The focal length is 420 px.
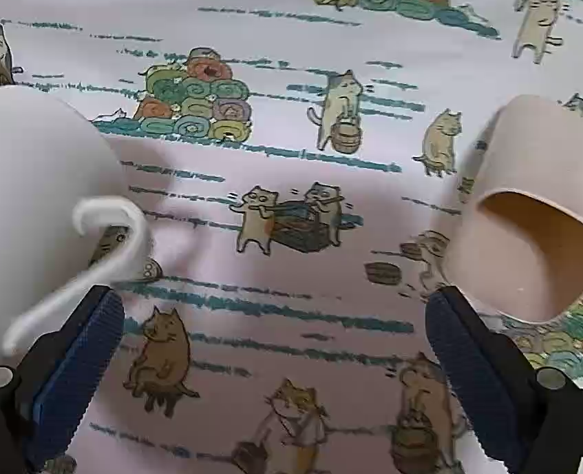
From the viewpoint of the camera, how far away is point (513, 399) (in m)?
0.070

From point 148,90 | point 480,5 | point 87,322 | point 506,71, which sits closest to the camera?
point 87,322

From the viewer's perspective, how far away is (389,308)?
0.183 m

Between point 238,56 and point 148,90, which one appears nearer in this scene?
point 238,56

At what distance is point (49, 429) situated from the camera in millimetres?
66

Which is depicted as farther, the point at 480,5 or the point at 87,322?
the point at 480,5

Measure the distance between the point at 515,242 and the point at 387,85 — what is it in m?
0.118

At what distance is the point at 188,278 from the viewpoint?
0.604ft

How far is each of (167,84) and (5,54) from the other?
4.84 inches

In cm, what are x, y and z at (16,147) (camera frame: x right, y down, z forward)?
(-9.4, -2.7, 11.9)

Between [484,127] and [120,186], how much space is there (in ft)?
0.704

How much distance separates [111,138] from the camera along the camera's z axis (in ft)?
0.779

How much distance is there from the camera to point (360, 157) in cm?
24.6

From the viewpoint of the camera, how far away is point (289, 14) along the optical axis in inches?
7.85

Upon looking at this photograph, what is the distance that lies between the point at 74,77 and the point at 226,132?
110mm

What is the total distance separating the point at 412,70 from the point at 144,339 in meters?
0.199

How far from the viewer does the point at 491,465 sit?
0.139 meters

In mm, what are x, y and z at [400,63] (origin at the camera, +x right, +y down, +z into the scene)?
(63, -97, 221)

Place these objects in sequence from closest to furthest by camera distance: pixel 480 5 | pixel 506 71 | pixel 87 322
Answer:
pixel 87 322
pixel 480 5
pixel 506 71

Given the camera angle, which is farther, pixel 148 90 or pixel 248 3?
pixel 148 90

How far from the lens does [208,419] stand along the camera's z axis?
14.6 centimetres

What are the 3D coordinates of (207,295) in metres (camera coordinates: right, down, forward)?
(-0.036, 0.026, 0.180)

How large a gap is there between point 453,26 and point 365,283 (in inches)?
5.76
